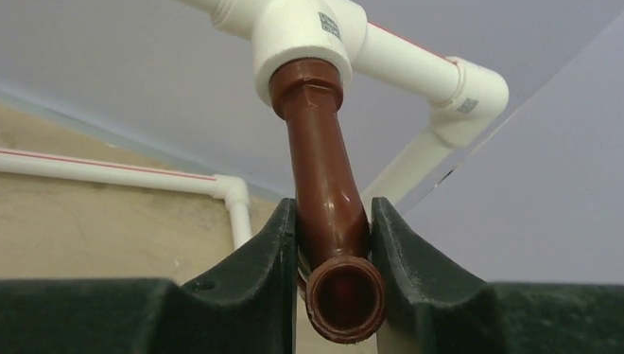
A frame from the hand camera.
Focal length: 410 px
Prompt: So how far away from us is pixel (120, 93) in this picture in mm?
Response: 533

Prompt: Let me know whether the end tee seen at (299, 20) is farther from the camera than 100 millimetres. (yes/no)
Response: Yes

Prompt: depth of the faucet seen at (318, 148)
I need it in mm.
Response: 135

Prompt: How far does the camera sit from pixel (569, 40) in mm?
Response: 493

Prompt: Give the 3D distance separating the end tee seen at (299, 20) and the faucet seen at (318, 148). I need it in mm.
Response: 53

